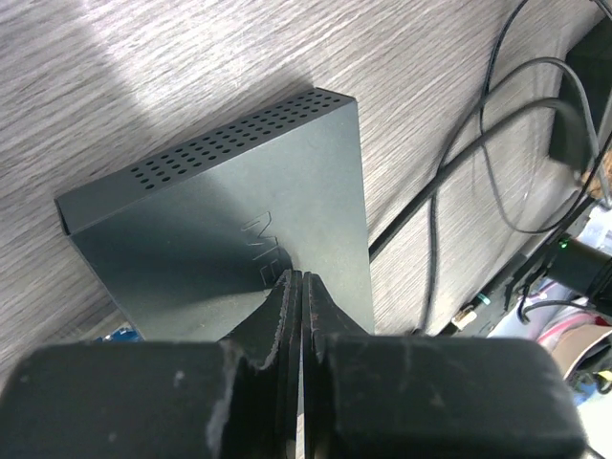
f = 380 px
farther from camera (the point at x=395, y=82 vs the point at x=298, y=227) - the point at x=395, y=82
farther from camera (the point at x=375, y=93 vs the point at x=219, y=78) - the point at x=375, y=93
deeper object, the point at x=37, y=175 vs the point at x=561, y=210 - the point at x=561, y=210
